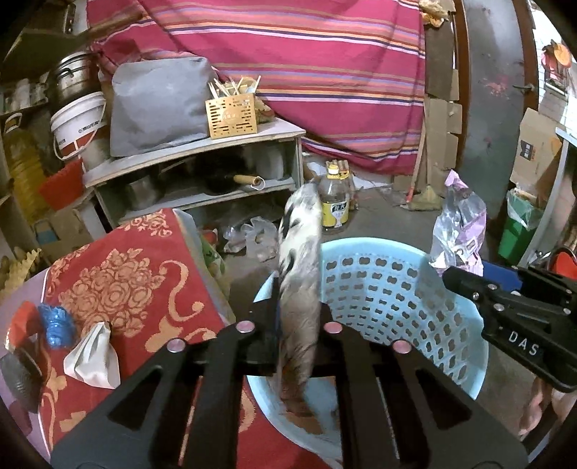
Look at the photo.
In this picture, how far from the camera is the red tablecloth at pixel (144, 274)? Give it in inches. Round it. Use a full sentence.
The camera sees the red tablecloth at pixel (144, 274) at a depth of 10 inches.
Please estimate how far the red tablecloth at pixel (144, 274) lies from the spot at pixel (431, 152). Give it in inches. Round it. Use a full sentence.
A straight line from the red tablecloth at pixel (144, 274) to the spot at pixel (431, 152) would be 64 inches long.
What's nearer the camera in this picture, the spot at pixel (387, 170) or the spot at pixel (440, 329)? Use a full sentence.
Between the spot at pixel (387, 170) and the spot at pixel (440, 329), the one that comes first in depth is the spot at pixel (440, 329).
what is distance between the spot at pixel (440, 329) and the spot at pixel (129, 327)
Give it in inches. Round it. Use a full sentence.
Going straight from the spot at pixel (440, 329) to the spot at pixel (129, 327) covers 15 inches.
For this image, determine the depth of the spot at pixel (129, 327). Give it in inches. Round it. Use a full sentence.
The z-distance from the camera to the spot at pixel (129, 327) is 8 inches.
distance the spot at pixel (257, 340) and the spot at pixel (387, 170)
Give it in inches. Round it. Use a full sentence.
The distance from the spot at pixel (257, 340) to the spot at pixel (387, 170) is 57 inches.
